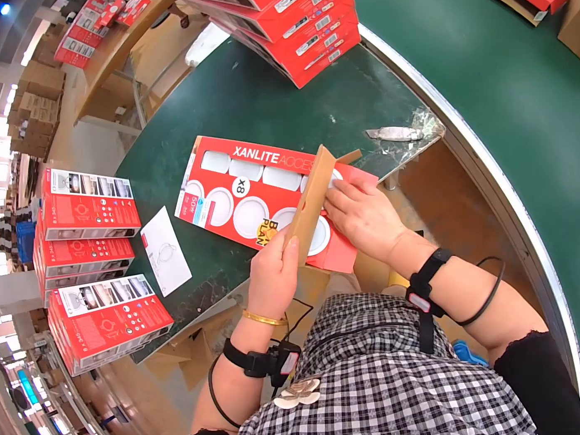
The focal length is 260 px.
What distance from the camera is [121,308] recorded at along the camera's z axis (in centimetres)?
51.6

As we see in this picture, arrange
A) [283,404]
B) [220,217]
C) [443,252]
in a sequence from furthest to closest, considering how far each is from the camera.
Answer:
1. [220,217]
2. [443,252]
3. [283,404]

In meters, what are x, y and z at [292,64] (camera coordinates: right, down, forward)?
(-0.005, -0.276, 0.402)

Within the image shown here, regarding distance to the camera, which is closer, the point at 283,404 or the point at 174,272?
the point at 283,404

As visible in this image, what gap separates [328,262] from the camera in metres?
0.407

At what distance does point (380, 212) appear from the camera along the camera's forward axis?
33.7 cm

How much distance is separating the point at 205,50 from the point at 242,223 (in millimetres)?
930

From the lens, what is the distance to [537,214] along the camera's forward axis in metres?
0.347

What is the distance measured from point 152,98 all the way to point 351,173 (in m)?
2.148

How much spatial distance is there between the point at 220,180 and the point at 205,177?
0.131 ft

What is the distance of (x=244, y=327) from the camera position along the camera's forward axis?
12.02 inches

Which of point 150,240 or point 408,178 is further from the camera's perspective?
point 408,178

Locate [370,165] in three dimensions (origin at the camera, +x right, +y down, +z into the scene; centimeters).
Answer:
(14.5, -9.5, 44.1)

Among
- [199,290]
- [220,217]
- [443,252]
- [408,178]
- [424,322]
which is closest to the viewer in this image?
[443,252]

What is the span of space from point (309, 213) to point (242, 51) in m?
0.504

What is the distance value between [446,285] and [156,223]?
680 millimetres

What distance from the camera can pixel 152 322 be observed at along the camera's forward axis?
561mm

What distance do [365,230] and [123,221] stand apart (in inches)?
25.32

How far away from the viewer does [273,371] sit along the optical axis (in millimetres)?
310

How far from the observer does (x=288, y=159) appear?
43.0 centimetres

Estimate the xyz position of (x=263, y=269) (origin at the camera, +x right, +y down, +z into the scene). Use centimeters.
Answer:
(-3.4, 6.5, 31.4)

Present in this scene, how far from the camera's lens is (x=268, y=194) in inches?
17.66

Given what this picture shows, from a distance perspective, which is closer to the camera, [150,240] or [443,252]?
[443,252]
